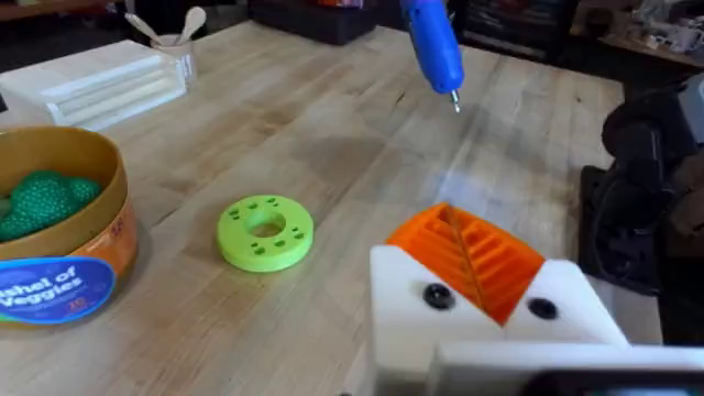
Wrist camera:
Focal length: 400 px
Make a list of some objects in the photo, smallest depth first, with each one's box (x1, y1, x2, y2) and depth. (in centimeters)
green mesh ball: [0, 170, 100, 241], 25.6 cm
brown plastic bucket: [0, 127, 138, 286], 27.6 cm
lime green plastic ring: [217, 195, 314, 272], 37.8 cm
wooden spoon: [124, 13, 168, 46], 55.6 cm
wooden spoon: [174, 7, 207, 46], 59.0 cm
clear plastic cup: [151, 34, 197, 86], 60.2 cm
black box: [248, 0, 376, 45], 79.7 cm

